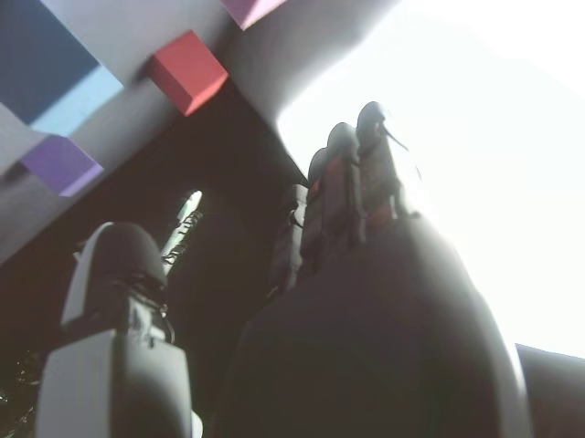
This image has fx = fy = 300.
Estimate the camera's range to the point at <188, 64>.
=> Approximately 36.6 centimeters.
